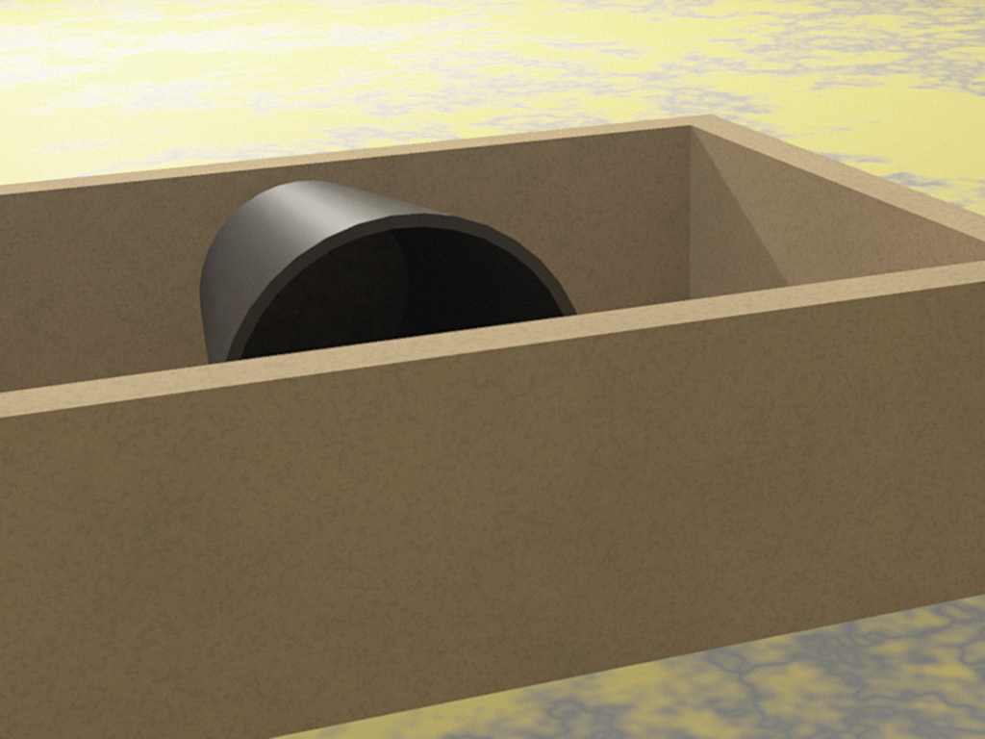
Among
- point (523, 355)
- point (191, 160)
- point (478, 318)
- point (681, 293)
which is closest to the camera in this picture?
point (523, 355)

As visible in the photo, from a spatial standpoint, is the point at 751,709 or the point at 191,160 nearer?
the point at 751,709

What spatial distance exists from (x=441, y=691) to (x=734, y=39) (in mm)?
932

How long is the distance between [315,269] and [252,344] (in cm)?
2.7

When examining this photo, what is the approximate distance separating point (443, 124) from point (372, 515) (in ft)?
2.09

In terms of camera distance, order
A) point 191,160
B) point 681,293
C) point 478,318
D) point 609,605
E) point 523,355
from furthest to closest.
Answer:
point 191,160, point 681,293, point 478,318, point 609,605, point 523,355

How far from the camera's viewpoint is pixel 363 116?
0.98 m

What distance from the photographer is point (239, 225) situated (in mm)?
443

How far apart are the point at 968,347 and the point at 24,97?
0.83m

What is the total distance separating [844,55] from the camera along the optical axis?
113.1 centimetres

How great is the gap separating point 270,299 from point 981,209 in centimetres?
44.4

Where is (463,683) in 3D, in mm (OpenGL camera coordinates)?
(-6, -65, -350)

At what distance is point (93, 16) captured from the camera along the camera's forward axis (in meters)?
1.46

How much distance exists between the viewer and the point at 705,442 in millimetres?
352

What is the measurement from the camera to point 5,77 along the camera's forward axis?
45.66 inches

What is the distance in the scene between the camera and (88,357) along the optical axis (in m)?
0.49

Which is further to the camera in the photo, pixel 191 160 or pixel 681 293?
pixel 191 160

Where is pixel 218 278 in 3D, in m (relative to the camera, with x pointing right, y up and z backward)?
(-0.068, 0.023, -0.423)

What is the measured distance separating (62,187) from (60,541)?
0.626 feet

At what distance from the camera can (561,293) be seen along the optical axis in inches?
15.33

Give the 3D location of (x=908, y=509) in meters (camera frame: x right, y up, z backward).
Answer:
(0.091, -0.031, -0.374)

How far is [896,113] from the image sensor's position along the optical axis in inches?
36.83

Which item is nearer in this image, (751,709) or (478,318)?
(751,709)
